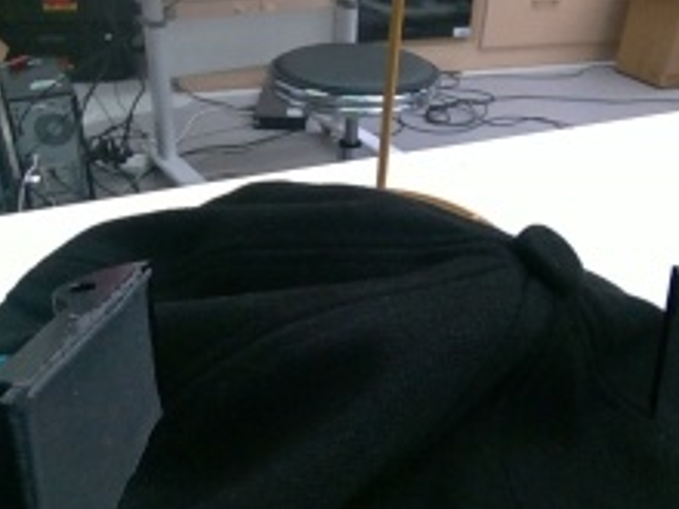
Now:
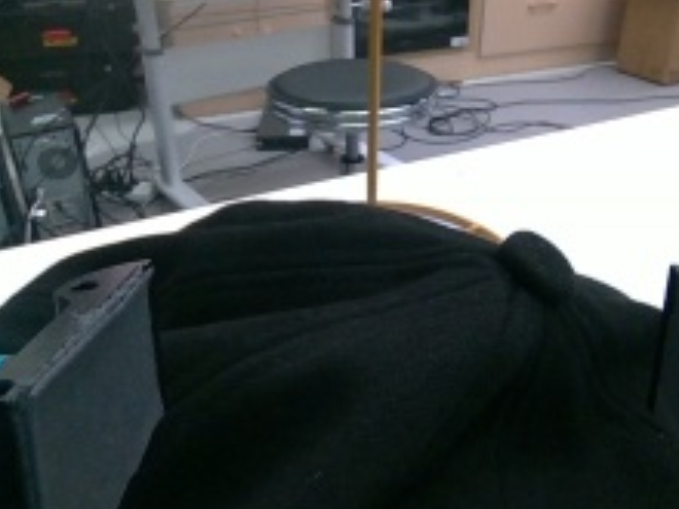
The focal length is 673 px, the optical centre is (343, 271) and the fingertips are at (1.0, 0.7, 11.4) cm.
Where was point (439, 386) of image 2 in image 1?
[452, 363]
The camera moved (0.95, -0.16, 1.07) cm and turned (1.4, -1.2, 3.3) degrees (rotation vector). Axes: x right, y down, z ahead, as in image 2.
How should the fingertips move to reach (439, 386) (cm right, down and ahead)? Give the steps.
Same point in image 1: (452, 363)
Lens distortion: small
Without the rotation = (452, 363) rotated by (-1.4, 1.2, -3.3) degrees = (473, 373)
Shift in x = 473 − 439 = 34 px
Pixels from centre = 473 − 343 = 130 px
Depth = (focal length × move right − pixels from centre × move ahead) / shift = (673 × 0.95 − 130 × 1.07) / 34 = (639.35 − 139.1) / 34 = 500.25 / 34 = 14.7 cm
Right of the camera = (x − centre x) × depth / focal length = (439 − 343) × 14.7 / 673 = 2.1 cm
Down from the camera = (y − centre y) × depth / focal length = (386 − 271) × 14.7 / 673 = 2.5 cm
Offset = (right, down, depth) − fingertips = (2.1, 2.5, 14.7) − (1.0, 0.7, 11.4) = (1.1, 1.8, 3.3) cm
If I closed now, would that point be between the fingertips? no
